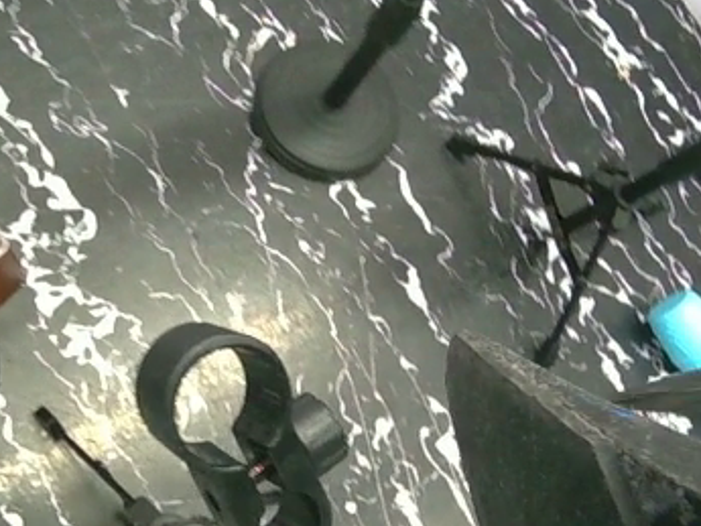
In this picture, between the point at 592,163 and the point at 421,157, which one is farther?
the point at 592,163

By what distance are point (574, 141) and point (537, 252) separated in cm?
10.7

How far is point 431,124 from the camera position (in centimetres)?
61.7

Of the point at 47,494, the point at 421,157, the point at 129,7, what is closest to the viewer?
the point at 47,494

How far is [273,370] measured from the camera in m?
0.167

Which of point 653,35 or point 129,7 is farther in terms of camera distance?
point 653,35

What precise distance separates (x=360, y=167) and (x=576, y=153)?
0.634ft

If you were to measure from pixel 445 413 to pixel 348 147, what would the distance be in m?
0.195

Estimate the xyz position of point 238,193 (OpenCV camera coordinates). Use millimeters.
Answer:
(-77, -48, 544)

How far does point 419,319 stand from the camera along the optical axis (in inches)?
22.29

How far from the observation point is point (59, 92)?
0.516 meters

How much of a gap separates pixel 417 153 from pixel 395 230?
6.6 centimetres

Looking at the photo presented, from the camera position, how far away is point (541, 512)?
11.2 cm

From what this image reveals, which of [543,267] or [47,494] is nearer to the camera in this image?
[47,494]

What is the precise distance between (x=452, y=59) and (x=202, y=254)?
26.5 centimetres

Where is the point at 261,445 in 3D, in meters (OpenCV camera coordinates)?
(-0.019, 0.039, 0.169)

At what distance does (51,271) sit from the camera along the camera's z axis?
482 millimetres

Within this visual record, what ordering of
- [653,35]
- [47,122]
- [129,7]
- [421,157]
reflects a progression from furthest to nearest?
[653,35]
[421,157]
[129,7]
[47,122]

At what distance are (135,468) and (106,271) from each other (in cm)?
12.4

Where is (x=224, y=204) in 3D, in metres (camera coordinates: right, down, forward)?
(-0.086, -0.040, 0.537)

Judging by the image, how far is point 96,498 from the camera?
0.455 meters

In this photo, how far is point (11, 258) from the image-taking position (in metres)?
0.430

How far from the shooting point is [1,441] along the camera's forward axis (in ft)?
1.455
